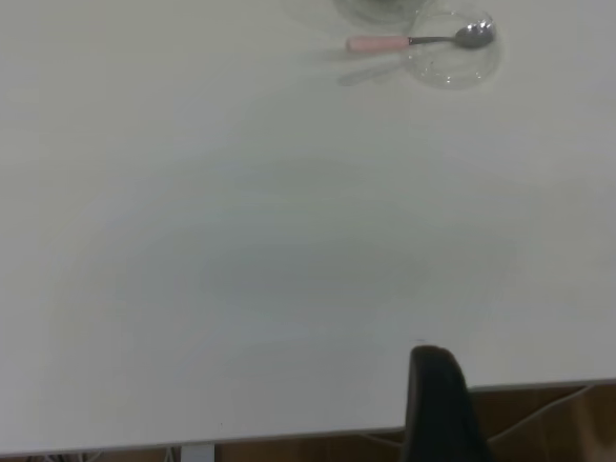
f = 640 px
Question: Who is nearer to the camera, point (398, 266) or the pink spoon at (412, 42)? Format: JSON
Answer: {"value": "point (398, 266)"}

Question: Can you tell how far the cup lid at (449, 68) is from the camera, in centimetres? Format: JSON
Answer: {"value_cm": 57.4}

Question: Which of point (177, 317) or point (32, 78) is the shorter distance from the camera? Format: JSON
Answer: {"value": "point (177, 317)"}

